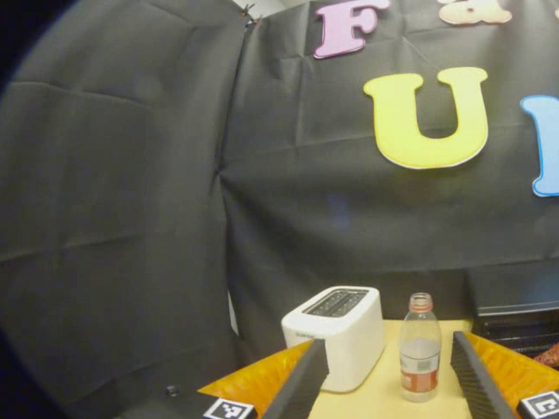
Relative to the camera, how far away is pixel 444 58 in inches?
23.94

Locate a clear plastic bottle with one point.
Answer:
(419, 348)

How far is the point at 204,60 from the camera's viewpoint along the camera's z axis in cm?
87.8

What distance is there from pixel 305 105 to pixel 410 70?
1.171 ft

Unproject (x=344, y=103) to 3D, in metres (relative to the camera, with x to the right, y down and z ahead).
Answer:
(0.174, -0.368, 0.769)

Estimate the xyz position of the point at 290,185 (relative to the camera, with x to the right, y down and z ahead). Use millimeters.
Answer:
(32, -81, 830)

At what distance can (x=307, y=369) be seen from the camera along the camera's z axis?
0.354ft

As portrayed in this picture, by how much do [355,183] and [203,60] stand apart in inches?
30.48

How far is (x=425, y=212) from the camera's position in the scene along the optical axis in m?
0.621

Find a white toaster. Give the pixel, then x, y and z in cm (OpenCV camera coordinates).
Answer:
(337, 325), at (7.9, 20.9, 39.5)

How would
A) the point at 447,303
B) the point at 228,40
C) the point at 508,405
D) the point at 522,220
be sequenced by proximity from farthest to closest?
the point at 228,40 → the point at 447,303 → the point at 522,220 → the point at 508,405

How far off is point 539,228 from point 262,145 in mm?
875

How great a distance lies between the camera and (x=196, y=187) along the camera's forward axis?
2.643ft

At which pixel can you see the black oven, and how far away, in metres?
[556, 299], 0.211 metres

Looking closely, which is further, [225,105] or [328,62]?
[225,105]

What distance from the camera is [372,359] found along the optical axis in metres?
0.460

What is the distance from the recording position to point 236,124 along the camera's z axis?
0.964m

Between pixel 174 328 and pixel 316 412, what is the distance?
1.472 feet

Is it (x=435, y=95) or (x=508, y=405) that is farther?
(x=435, y=95)

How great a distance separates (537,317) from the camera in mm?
213
